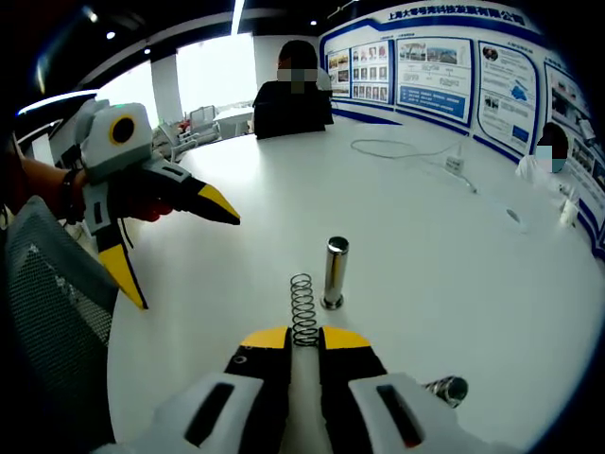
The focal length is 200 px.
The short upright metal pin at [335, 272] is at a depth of 10.9 cm.
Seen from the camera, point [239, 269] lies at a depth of 16.7 cm.
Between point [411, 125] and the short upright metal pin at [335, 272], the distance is 285.2 cm.
